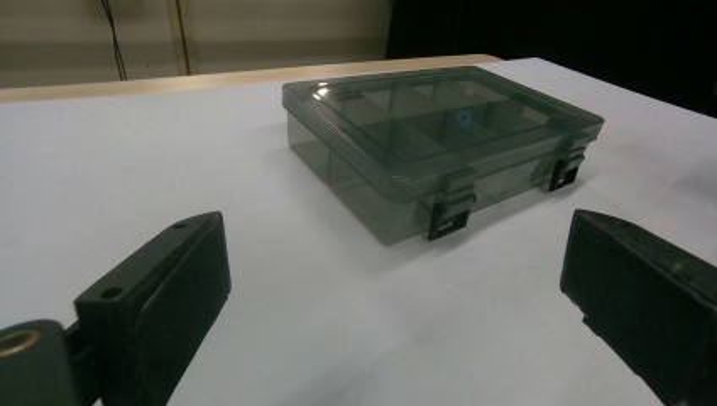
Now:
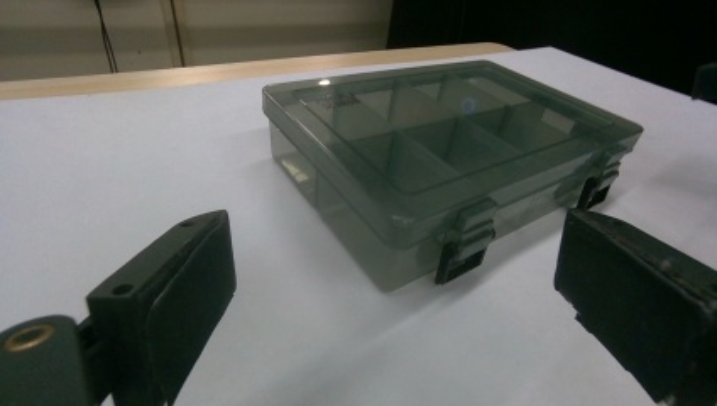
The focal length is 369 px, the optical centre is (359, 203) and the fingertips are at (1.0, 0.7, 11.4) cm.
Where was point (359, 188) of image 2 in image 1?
[366, 158]
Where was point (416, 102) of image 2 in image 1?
[412, 98]
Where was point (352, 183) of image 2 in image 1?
[360, 155]
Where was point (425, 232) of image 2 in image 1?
[418, 190]
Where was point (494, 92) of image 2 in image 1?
[479, 91]
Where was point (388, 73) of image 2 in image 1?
[389, 74]
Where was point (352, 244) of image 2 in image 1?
[359, 209]
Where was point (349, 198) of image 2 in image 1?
[357, 167]
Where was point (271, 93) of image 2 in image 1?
[290, 90]
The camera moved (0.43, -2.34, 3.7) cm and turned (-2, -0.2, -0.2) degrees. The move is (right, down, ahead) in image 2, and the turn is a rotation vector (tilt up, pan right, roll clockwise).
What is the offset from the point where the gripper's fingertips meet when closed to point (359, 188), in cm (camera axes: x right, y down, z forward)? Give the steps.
In image 1: (366, 158)
Lens distortion: small
Corrected for the turn = (366, 158) rotated by (2, 0.2, 0.2) degrees = (368, 145)
Shift in y = 145 - 188 = -43 px
Pixels from centre = 145 - 203 = -58 px
Depth = (focal length * move down - pixels from centre * move ahead) / shift = (369 * (-2.34) - (-58) * 3.7) / (-43) = (-863.46 - (-214.6)) / (-43) = -648.86 / (-43) = 15.1 cm
Right of the camera = (x - centre x) * depth / focal length = (359 - 359) * 15.1 / 369 = 0.0 cm
Down from the camera = (y - centre y) * depth / focal length = (188 - 203) * 15.1 / 369 = -0.6 cm
From the fingertips = (right, down, depth) - fingertips = (0.0, -0.6, 15.1) - (1.0, 0.7, 11.4) = (-1.0, -1.3, 3.7) cm
Would closing now pinch that exact spot? no
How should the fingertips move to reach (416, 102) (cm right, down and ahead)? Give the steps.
In image 1: (412, 98)
Lens distortion: small
Corrected for the turn = (412, 98) rotated by (2, 0.2, 0.2) degrees = (414, 84)
Shift in y = 84 - 102 = -18 px
Pixels from centre = 84 - 203 = -119 px
Depth = (focal length * move down - pixels from centre * move ahead) / shift = (369 * (-2.34) - (-119) * 3.7) / (-18) = (-863.46 - (-440.3)) / (-18) = -423.16 / (-18) = 23.5 cm
Right of the camera = (x - centre x) * depth / focal length = (416 - 359) * 23.5 / 369 = 3.6 cm
Down from the camera = (y - centre y) * depth / focal length = (102 - 203) * 23.5 / 369 = -6.4 cm
From the fingertips = (right, down, depth) - fingertips = (3.6, -6.4, 23.5) - (1.0, 0.7, 11.4) = (2.6, -7.1, 12.1) cm
Would closing now pinch that exact spot? no
